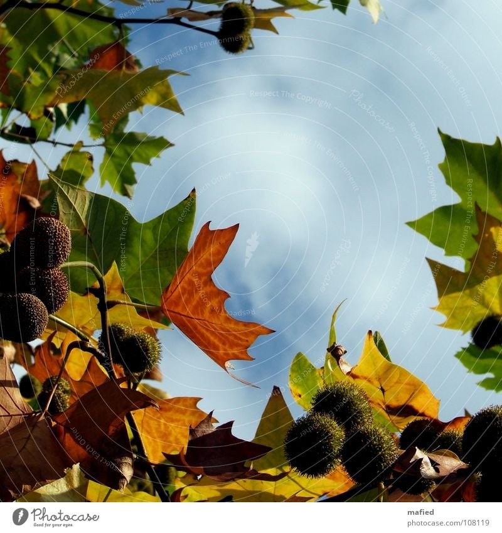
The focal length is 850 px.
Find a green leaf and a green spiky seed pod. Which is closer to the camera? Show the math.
Green leaf: pixel (125, 241), depth ≈ 46.9 cm
Green spiky seed pod: pixel (314, 445), depth ≈ 40.0 cm
Comparison: 40.0 < 46.9
Closer to the camera: green spiky seed pod
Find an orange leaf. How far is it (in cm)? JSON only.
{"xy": [208, 302], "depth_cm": 47.1}
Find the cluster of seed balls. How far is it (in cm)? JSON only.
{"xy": [341, 436], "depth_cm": 40.0}
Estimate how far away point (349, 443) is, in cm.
40.2
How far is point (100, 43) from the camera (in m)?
0.580
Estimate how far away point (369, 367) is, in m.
0.445
